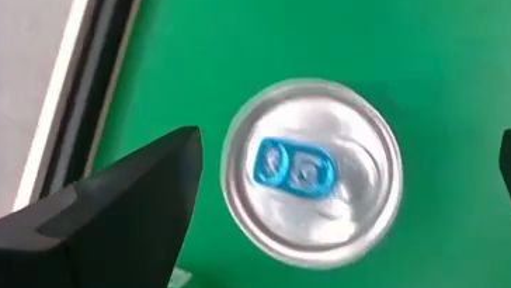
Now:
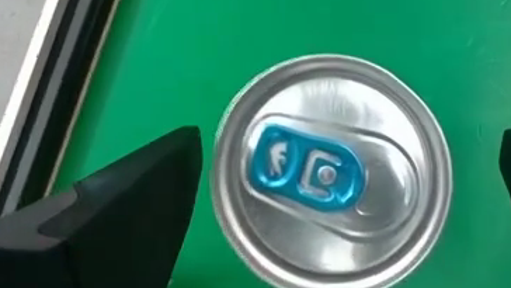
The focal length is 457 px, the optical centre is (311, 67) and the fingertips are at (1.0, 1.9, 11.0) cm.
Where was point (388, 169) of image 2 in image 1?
[357, 165]
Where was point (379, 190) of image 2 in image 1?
[350, 181]
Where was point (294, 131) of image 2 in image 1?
[284, 140]
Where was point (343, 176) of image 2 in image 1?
[322, 172]
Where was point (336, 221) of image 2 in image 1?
[318, 205]
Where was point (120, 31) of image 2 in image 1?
[135, 48]
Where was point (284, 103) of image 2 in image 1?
[276, 119]
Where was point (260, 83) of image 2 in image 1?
[258, 105]
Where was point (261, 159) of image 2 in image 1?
[261, 162]
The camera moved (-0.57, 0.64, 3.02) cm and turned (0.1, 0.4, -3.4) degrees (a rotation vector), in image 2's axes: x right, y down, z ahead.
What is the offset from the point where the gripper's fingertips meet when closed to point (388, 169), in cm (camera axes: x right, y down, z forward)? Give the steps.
In image 1: (357, 165)
Lens distortion: small
Corrected for the turn = (357, 165) rotated by (-0.1, -0.4, 3.4) degrees = (348, 168)
Shift in x = 348 - 388 = -40 px
Pixels from centre = 348 - 311 = 37 px
Depth = (focal length * move right - pixels from centre * move ahead) / shift = (457 * (-0.57) - 37 * 3.02) / (-40) = (-260.49 - 111.74) / (-40) = -372.23 / (-40) = 9.3 cm
Right of the camera = (x - centre x) * depth / focal length = (388 - 311) * 9.3 / 457 = 1.6 cm
Down from the camera = (y - centre y) * depth / focal length = (169 - 67) * 9.3 / 457 = 2.1 cm
From the fingertips = (right, down, depth) - fingertips = (1.6, 2.1, 9.3) - (1.0, 1.9, 11.0) = (0.6, 0.2, -1.7) cm
Would the fingertips close on that exact spot? yes
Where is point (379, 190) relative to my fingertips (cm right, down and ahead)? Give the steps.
In image 1: (350, 181)
Lens distortion: small
Corrected for the turn = (350, 181) rotated by (-0.1, -0.4, 3.4) degrees = (340, 184)
Shift in x = 340 - 379 = -39 px
Pixels from centre = 340 - 311 = 29 px
Depth = (focal length * move right - pixels from centre * move ahead) / shift = (457 * (-0.57) - 29 * 3.02) / (-39) = (-260.49 - 87.58) / (-39) = -348.07 / (-39) = 8.9 cm
Right of the camera = (x - centre x) * depth / focal length = (379 - 311) * 8.9 / 457 = 1.3 cm
Down from the camera = (y - centre y) * depth / focal length = (190 - 67) * 8.9 / 457 = 2.4 cm
From the fingertips = (right, down, depth) - fingertips = (1.3, 2.4, 8.9) - (1.0, 1.9, 11.0) = (0.3, 0.5, -2.1) cm
Would the fingertips close on that exact spot? yes
